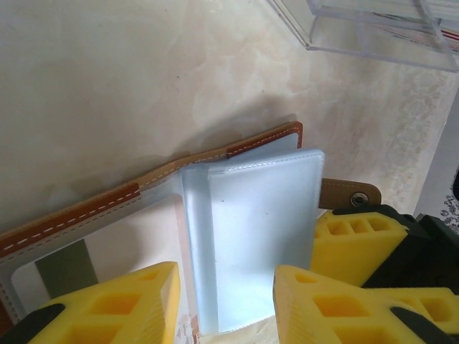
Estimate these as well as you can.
Question: The brown stitched cover @ (337, 193) right of the gripper? Answer yes or no.
Answer: yes

